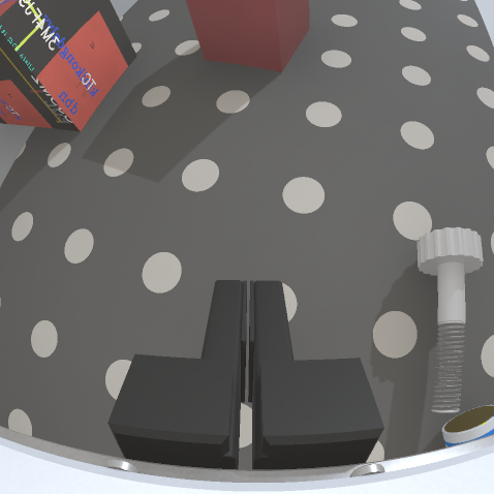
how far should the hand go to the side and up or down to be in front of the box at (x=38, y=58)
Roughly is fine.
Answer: Left: 0.10 meters / up: 0.09 meters.
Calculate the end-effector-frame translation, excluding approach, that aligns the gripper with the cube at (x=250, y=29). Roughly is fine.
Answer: Right: 0.00 meters / up: 0.10 meters.
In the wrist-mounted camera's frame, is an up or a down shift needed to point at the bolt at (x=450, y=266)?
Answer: Up.
